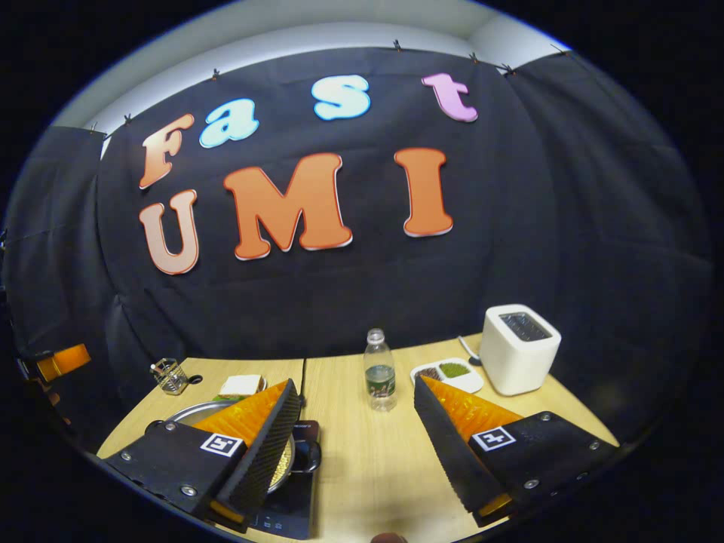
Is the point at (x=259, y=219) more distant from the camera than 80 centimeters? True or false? False.
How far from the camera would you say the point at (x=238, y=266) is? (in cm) 61.6 centimeters.
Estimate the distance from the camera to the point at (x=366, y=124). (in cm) 59.0 centimeters.
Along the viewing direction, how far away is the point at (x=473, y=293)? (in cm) 72.4 centimeters.
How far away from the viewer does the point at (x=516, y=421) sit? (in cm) 6.5 centimeters.
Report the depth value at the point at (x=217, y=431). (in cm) 6.9 centimeters.
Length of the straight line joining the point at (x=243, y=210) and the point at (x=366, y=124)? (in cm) 45.7 centimeters.
